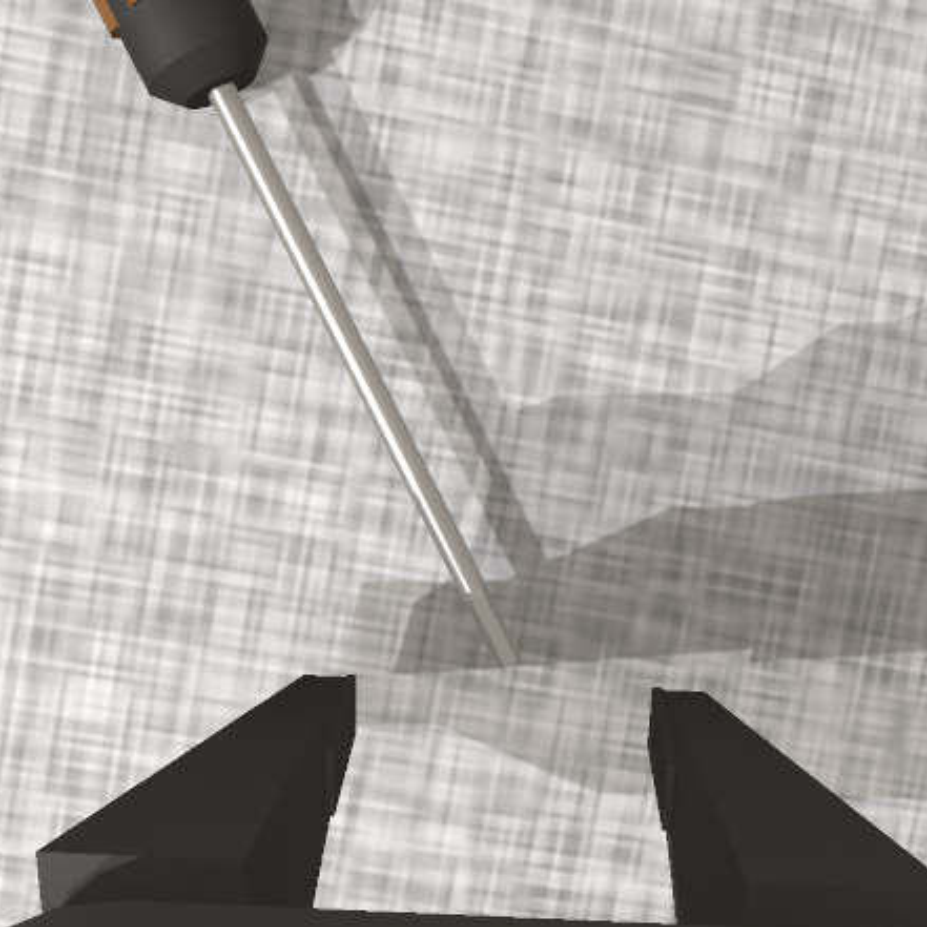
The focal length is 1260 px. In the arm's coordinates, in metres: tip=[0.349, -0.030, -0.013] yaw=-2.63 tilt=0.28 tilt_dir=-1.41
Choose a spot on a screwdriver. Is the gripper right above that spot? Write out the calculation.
Screwdriver: pixel (213, 70)
Going straight down, the gripper lands at: (494, 688)
Error right in the image ≈ -0.035 m
Error up in the image ≈ 0.070 m
Image right, in the arm's axes = (cos(yaw), sin(yaw)) = (cos(-2.63), sin(-2.63)) = (-0.872, -0.490)
Image up, in the arm's axes = (-sin(yaw), cos(yaw)) = (0.490, -0.872)
Move = error right · image right + error up · image up = -0.035 · (-0.872, -0.490) + 0.070 · (0.490, -0.872) = (0.065, -0.044) m
Goal = tip + move = (0.349, -0.030) + (0.065, -0.044) = (0.414, -0.074) m
Length of the move = √(0.065² + (-0.044)²) = 0.078 m
Lined up (within 0.02 m)? 0.078 ≥ 0.02, so no
